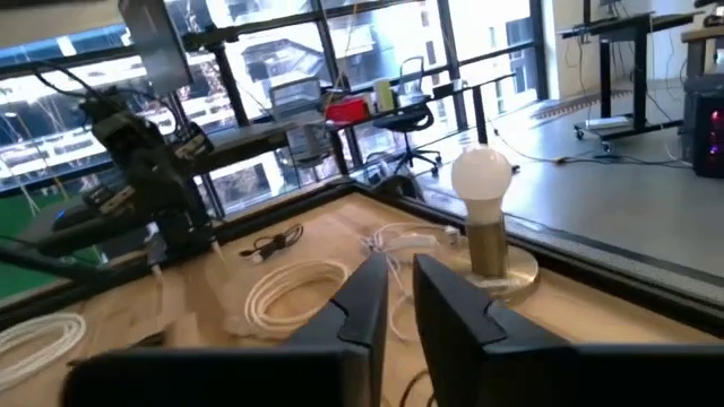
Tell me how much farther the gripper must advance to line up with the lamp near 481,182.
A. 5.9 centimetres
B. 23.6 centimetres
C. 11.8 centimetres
B

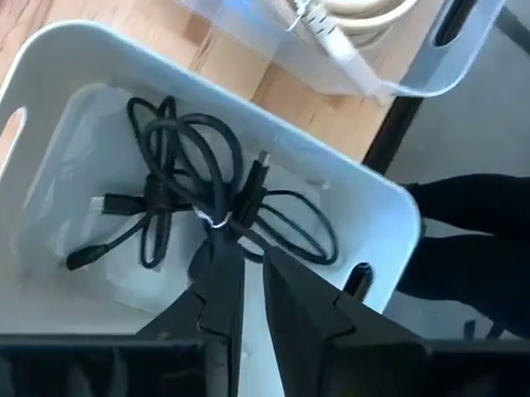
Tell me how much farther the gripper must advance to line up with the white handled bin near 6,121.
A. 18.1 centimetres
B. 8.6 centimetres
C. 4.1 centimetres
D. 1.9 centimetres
C

